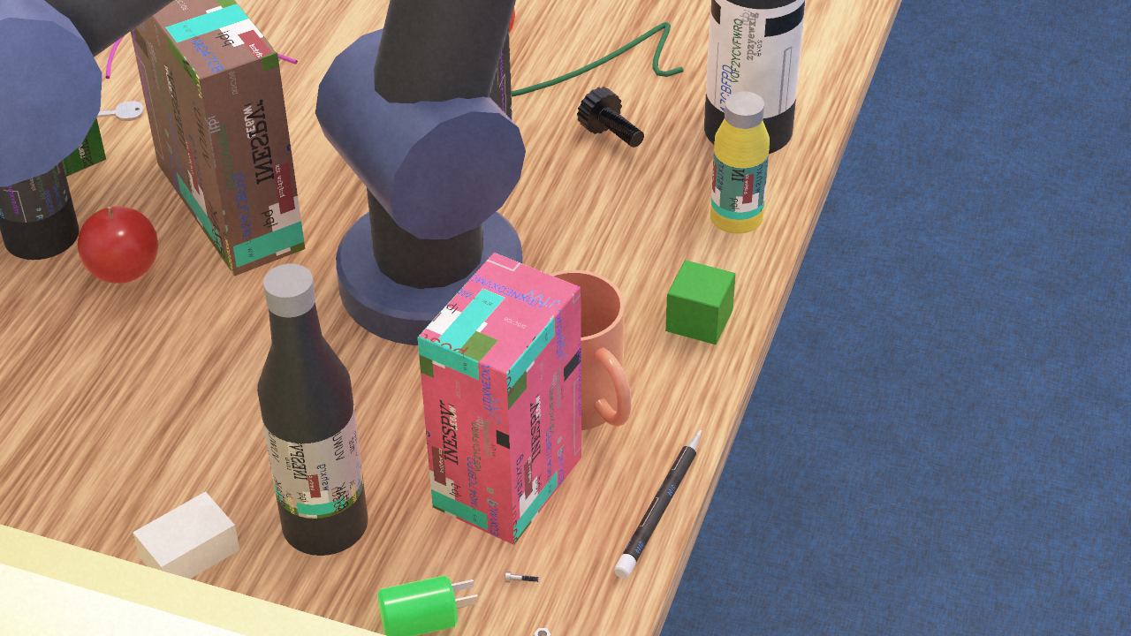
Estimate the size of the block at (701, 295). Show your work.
Physical size ≈ 5.6 cm
Edge pixels: (690, 337), (709, 266)
Apparent size = √((709 - 690)² + (337 - 266)²) = 73 px
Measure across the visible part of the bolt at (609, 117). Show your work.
Physical size ≈ 6.2 cm
Edge pixels: (584, 99), (641, 141)
Apparent size = √((641 - 584)² + (141 - 99)²) = 71 px
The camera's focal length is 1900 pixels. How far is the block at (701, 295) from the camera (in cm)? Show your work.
Distance from the camera = focal length · physical size / apparent size = 1900 · 5.6 / 73 = 145.8 cm
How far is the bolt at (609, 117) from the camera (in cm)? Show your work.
Distance from the camera = focal length · physical size / apparent size = 1900 · 6.2 / 71 = 165.9 cm
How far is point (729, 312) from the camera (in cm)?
145.6
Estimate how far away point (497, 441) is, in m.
1.236
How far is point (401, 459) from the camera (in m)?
1.362
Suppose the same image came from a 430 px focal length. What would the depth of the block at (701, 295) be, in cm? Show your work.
Distance from the camera = focal length · physical size / apparent size = 430 · 5.6 / 73 = 33.0 cm
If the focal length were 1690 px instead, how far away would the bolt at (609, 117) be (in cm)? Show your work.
Distance from the camera = focal length · physical size / apparent size = 1690 · 6.2 / 71 = 147.6 cm
